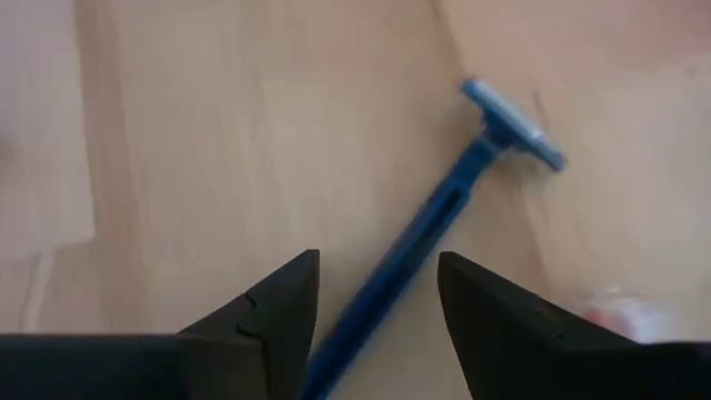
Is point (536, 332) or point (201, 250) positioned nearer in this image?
point (536, 332)

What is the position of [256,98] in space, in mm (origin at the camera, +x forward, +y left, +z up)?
(136, 36, 39)

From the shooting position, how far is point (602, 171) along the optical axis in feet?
0.442

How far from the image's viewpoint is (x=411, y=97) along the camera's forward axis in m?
0.138

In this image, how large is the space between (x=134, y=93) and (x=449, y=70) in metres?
0.121

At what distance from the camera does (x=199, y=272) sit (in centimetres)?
12.4

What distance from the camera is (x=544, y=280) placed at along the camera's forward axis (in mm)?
126

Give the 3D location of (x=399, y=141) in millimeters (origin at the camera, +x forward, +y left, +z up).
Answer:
(135, -17, 22)

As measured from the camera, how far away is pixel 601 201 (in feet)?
0.434

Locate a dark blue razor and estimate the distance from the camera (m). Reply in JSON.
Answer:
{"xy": [444, 211], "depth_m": 0.126}

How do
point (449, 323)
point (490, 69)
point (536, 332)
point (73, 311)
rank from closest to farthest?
1. point (536, 332)
2. point (449, 323)
3. point (73, 311)
4. point (490, 69)

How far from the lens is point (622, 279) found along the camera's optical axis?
0.415 feet

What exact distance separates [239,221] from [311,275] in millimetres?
50

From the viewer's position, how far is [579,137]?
13.8 cm

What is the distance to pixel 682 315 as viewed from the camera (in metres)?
0.124

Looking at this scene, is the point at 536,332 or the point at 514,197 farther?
the point at 514,197

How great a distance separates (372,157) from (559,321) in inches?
3.28

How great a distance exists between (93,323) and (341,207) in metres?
0.092
